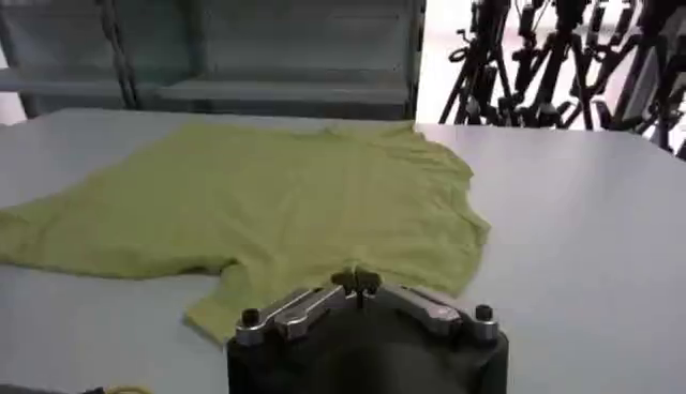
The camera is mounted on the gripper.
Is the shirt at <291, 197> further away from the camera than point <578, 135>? no
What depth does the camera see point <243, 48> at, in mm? 1508
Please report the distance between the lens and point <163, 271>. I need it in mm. 316
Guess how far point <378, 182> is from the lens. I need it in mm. 468
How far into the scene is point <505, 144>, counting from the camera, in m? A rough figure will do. 0.59
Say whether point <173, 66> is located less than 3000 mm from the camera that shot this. yes
